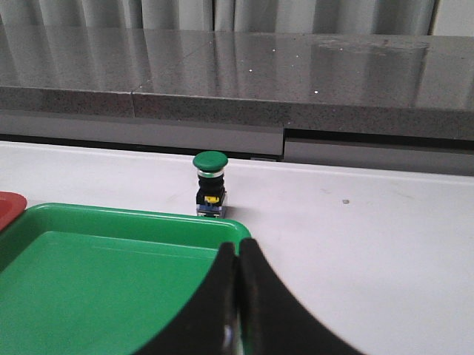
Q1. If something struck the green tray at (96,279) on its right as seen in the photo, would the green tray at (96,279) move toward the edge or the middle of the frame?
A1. the edge

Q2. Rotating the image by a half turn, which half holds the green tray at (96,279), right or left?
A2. right

